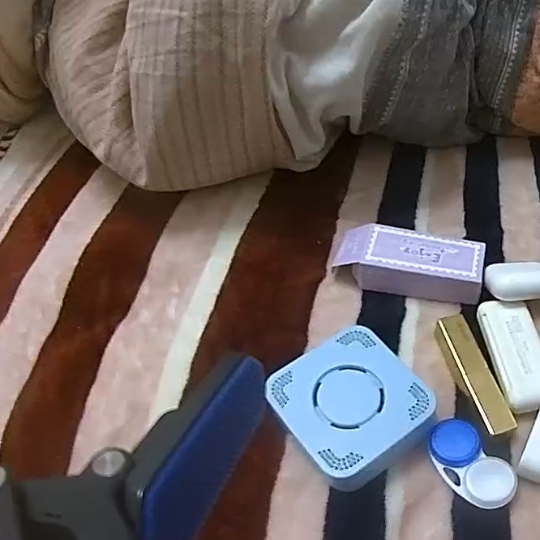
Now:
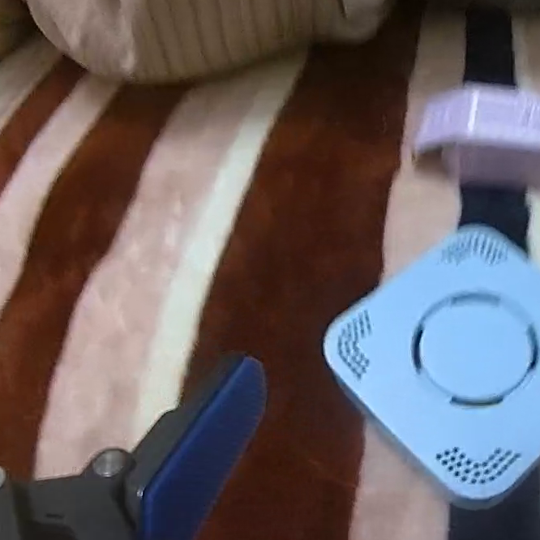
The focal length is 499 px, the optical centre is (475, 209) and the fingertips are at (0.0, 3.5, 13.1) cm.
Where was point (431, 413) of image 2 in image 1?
[319, 430]
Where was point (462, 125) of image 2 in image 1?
[364, 252]
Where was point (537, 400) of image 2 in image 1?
[378, 429]
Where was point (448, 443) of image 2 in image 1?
[324, 446]
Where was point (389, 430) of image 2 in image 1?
[298, 440]
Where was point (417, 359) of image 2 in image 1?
[315, 399]
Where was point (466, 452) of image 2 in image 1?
[334, 452]
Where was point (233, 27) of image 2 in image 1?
[217, 164]
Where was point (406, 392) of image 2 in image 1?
[307, 418]
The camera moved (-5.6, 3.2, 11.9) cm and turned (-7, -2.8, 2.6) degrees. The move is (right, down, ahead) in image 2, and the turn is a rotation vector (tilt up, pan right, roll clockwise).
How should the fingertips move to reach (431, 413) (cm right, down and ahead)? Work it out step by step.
In image 1: (319, 430)
Lens distortion: too large to triangulate
Estimated depth ≈ 14.4 cm
Right of the camera ≈ -1.3 cm
Down from the camera ≈ 6.3 cm
Offset = (right, down, depth) − fingertips = (-1.3, 6.3, 14.4) − (0.0, 3.5, 13.1) = (-1.3, 2.8, 1.3) cm
Would closing now pinch that exact spot? no
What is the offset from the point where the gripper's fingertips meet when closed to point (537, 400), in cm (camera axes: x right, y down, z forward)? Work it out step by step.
In image 1: (378, 429)
Lens distortion: too large to triangulate
Estimated depth ≈ 14.8 cm
Right of the camera ≈ 2.0 cm
Down from the camera ≈ 6.0 cm
Offset = (right, down, depth) − fingertips = (2.0, 6.0, 14.8) − (0.0, 3.5, 13.1) = (2.0, 2.5, 1.7) cm
Would closing now pinch that exact spot? no
